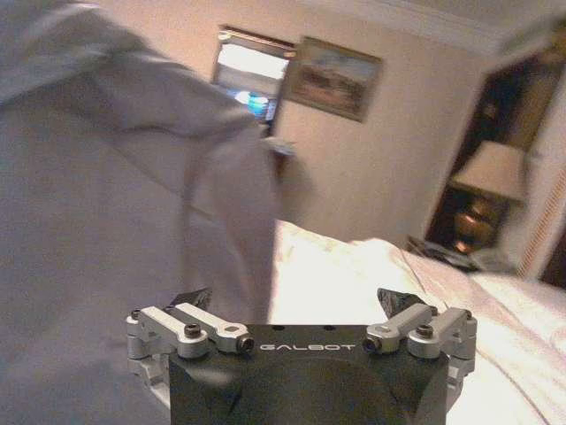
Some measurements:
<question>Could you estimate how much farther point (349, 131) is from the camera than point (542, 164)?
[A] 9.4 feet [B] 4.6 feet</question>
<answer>B</answer>
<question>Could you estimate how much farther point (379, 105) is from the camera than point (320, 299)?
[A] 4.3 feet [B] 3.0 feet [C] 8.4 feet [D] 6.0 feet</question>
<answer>C</answer>
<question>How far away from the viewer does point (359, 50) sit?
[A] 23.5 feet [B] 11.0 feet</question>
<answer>B</answer>
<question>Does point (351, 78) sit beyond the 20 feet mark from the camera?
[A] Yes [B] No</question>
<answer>B</answer>
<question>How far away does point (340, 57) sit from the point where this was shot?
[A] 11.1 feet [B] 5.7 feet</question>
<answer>A</answer>
